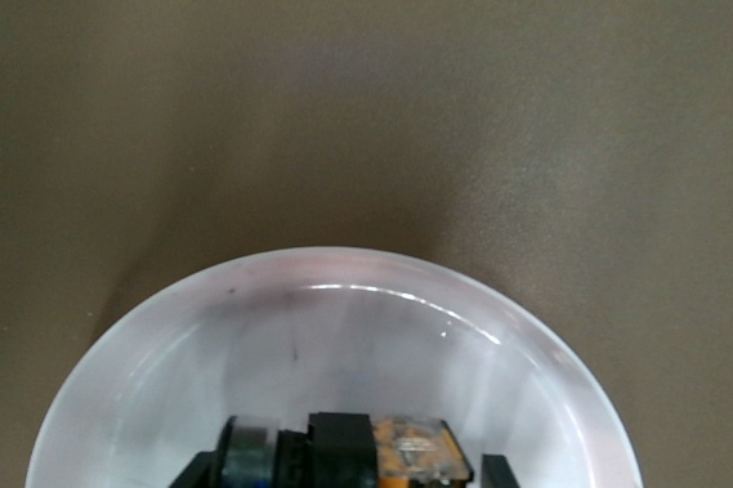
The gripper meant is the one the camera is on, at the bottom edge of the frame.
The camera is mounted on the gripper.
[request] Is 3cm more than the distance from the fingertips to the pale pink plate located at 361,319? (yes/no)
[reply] No.
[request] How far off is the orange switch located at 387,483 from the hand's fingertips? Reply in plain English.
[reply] Distance from the claw tips to the orange switch located at 387,483 is estimated at 3.8cm.
